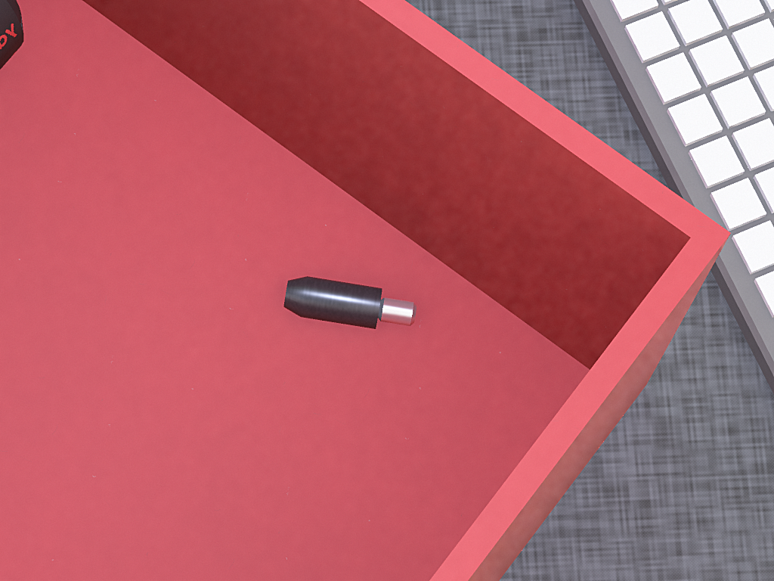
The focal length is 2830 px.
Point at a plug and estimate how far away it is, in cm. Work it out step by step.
Position in the image: (345, 303)
Edges: (286, 293), (415, 314)
Size in pixels = sqrt((415 - 286)^2 + (314 - 293)^2) = 131 px
True size: about 4.9 cm
Depth = focal length * true size / size in pixels = 2830 * 4.9 / 131 = 105.9 cm
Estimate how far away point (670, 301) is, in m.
0.911
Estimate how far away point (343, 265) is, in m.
1.083
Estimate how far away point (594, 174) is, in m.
0.927
